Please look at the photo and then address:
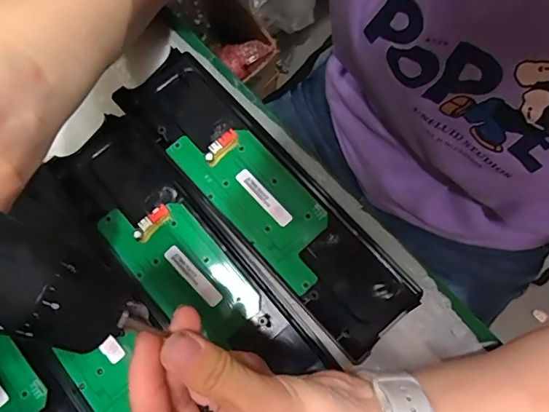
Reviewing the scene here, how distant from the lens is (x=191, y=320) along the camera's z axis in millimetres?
202

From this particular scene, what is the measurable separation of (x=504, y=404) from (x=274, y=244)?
0.517 ft

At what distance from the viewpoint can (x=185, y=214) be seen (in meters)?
0.313

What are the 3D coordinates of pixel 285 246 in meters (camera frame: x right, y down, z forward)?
(0.008, 0.027, 0.308)

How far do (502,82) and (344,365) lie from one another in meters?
0.195

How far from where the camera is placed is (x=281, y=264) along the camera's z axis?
11.99 inches

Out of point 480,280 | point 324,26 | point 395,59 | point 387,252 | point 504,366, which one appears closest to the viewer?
point 504,366

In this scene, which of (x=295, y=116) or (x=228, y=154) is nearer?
(x=228, y=154)

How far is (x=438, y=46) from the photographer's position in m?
0.260

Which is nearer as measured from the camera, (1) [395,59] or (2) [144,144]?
(1) [395,59]

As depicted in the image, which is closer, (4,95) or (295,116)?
(4,95)

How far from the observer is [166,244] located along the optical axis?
309 mm

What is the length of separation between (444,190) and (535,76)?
174mm

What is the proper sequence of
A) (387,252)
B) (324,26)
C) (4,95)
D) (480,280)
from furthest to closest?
(324,26) > (480,280) > (387,252) > (4,95)

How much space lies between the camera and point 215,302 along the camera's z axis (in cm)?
30.0

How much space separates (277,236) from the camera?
1.014ft

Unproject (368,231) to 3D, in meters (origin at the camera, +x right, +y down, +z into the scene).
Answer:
(0.066, 0.018, 0.323)

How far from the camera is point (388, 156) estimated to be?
17.21 inches

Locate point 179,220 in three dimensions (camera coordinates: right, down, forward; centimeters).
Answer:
(-6.5, 1.0, 31.2)

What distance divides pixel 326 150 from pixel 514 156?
268mm

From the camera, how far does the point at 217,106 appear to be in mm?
341

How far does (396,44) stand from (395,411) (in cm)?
20.4

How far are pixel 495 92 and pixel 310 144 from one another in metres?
0.286
